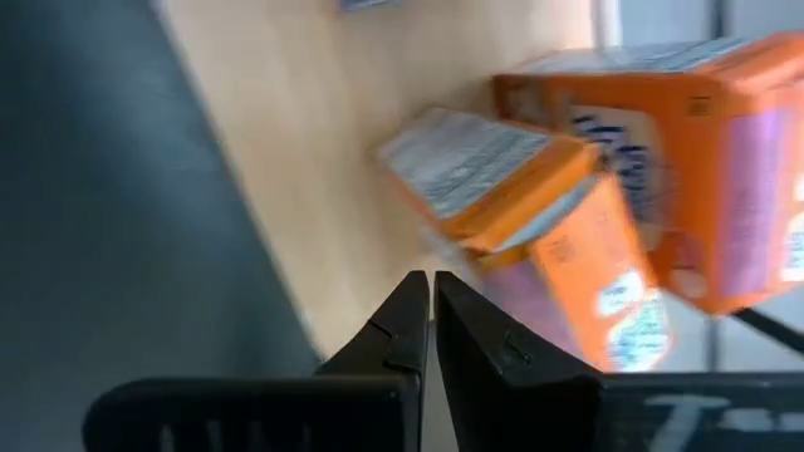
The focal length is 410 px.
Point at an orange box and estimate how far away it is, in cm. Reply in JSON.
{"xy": [509, 188], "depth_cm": 10.2}
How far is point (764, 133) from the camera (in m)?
0.099
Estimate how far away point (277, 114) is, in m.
0.185
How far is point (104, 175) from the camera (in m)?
0.213
